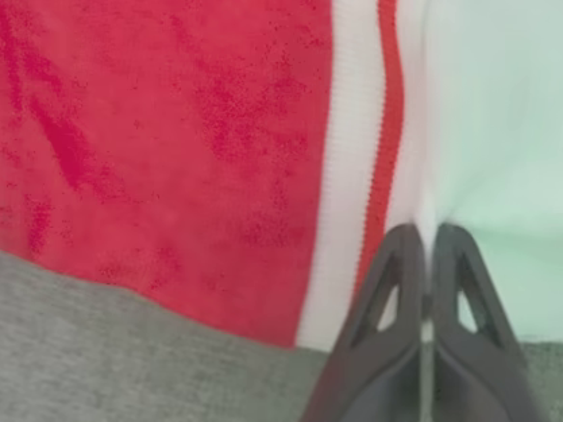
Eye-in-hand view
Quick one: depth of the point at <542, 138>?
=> roughly 11.1 centimetres
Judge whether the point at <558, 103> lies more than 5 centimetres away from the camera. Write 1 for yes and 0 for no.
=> 1
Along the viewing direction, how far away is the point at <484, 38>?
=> roughly 10.9 centimetres
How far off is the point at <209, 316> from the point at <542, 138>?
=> roughly 7.1 centimetres
